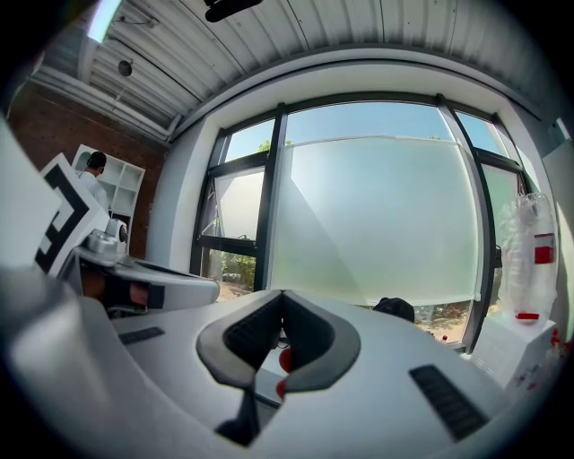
Find the distance between point 217,164 and the camera. Round it. -> 59 inches
I'd like to know the distance between point 271,281 and point 295,262. Round it. -> 10 inches
How much distance separates the camera from point 267,264? Round it. -> 38 inches
Find the distance between point 291,266 and the camera. Round it. -> 38 inches
Checking: how far is point 217,164 from point 291,266? Round it. -> 59 inches
Estimate how far from the lens point 300,168 is. Round it. -> 41 inches
